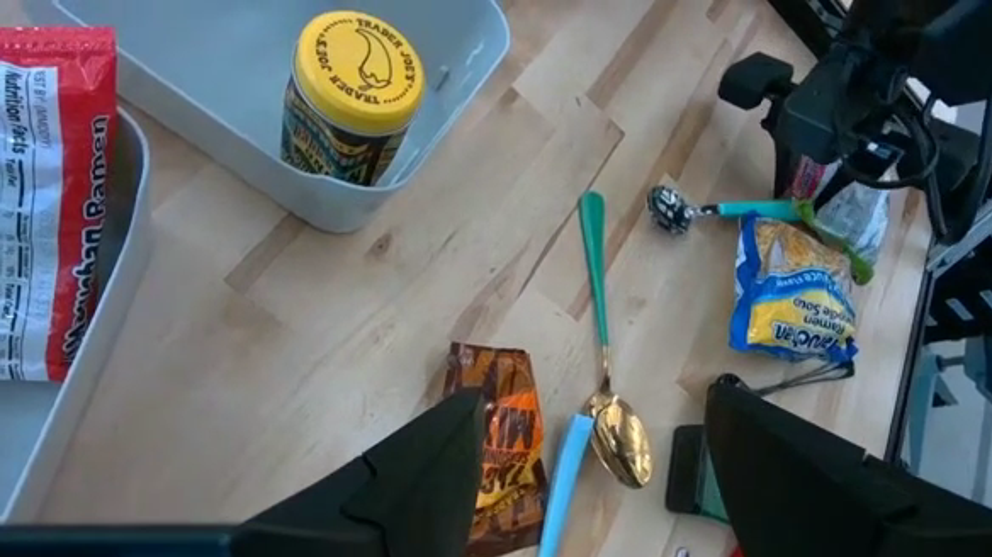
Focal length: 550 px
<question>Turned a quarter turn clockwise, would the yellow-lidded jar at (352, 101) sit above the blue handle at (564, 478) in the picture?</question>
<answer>yes</answer>
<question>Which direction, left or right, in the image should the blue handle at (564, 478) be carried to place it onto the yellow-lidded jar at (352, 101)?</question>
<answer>left</answer>
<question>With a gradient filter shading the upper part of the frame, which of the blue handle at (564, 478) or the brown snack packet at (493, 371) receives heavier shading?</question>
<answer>the brown snack packet</answer>
